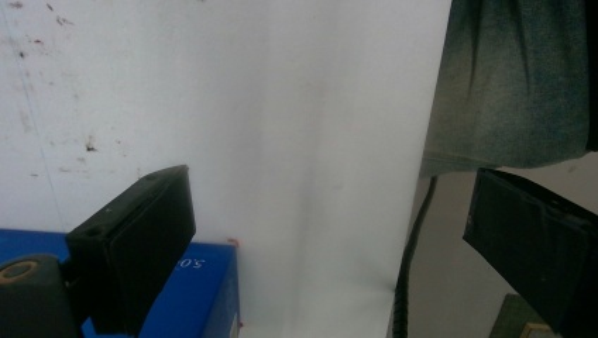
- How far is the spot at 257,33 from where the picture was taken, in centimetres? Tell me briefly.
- The spot at 257,33 is at a depth of 20.6 centimeters.
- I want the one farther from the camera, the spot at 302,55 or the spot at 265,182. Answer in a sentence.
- Out of the spot at 302,55 and the spot at 265,182, the one further from the camera is the spot at 265,182.
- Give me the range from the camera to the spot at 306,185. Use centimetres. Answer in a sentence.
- Measured from the camera, the spot at 306,185 is 24.3 centimeters away.
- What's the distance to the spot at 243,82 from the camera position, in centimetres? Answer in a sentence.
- The spot at 243,82 lies at roughly 21.7 centimeters from the camera.
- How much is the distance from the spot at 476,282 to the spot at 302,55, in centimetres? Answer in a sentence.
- In the real scene, the spot at 476,282 and the spot at 302,55 are separated by 117.3 centimeters, point to point.
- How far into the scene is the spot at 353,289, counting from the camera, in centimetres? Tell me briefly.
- The spot at 353,289 is at a depth of 27.6 centimeters.
